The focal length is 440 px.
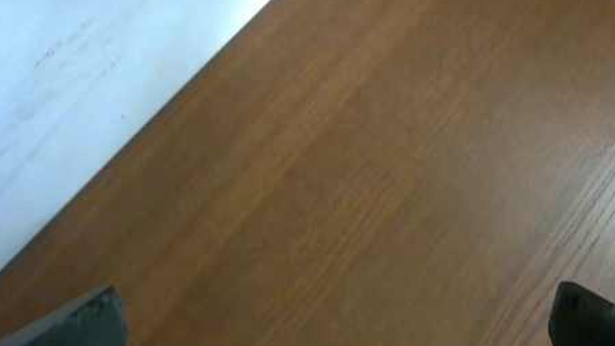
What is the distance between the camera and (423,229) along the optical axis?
1.347 feet

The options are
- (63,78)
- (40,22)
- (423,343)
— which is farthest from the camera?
(423,343)

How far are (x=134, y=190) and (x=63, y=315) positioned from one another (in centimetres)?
38.5

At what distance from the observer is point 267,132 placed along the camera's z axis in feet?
1.488

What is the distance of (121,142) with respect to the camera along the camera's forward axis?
1.501 feet

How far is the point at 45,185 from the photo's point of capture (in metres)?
0.412

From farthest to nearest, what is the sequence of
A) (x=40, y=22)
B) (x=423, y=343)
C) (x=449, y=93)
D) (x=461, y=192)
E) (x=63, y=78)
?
(x=449, y=93), (x=461, y=192), (x=423, y=343), (x=63, y=78), (x=40, y=22)

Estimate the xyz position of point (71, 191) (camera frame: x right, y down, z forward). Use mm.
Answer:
(-227, 17, 444)

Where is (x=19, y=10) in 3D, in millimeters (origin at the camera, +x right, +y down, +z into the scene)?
(-186, -106, 294)

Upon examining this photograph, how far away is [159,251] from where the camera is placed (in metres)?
0.427

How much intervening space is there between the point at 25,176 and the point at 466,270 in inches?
15.36

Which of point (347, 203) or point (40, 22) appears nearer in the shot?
point (40, 22)

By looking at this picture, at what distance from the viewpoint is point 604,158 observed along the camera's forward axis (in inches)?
16.28

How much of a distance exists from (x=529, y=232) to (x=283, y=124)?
10.24 inches

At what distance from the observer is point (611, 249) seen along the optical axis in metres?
0.388

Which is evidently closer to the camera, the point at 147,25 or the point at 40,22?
the point at 40,22

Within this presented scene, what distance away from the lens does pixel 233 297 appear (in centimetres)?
40.8

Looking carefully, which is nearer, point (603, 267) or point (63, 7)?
point (63, 7)

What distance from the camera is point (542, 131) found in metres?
0.428

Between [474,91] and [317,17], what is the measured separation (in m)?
0.191

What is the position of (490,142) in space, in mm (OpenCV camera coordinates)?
(184, -31, 430)

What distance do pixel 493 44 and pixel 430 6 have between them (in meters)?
0.082

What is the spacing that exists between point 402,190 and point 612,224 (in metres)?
0.200
